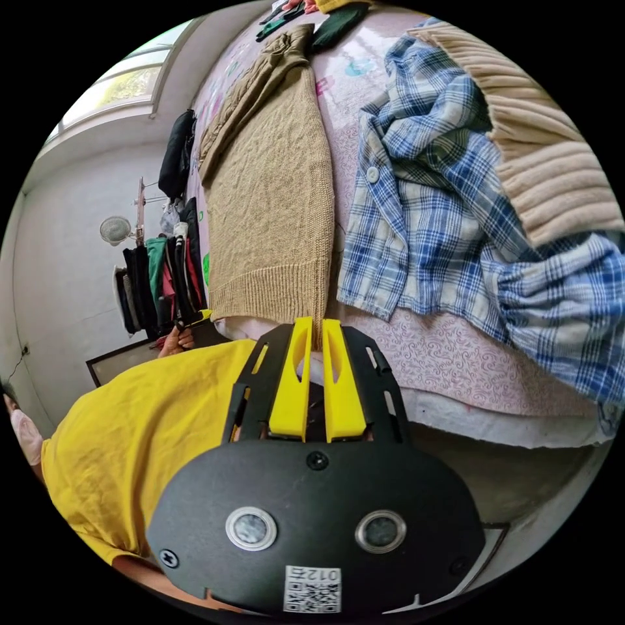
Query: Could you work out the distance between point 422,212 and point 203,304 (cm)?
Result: approx. 99.8 cm
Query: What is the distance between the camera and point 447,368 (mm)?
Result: approx. 166 mm
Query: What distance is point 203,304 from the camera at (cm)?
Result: approx. 86.3 cm
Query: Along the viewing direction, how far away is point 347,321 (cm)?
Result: approx. 25.2 cm
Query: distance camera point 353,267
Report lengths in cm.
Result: approx. 21.0 cm
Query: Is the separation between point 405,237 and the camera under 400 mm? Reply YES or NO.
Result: YES
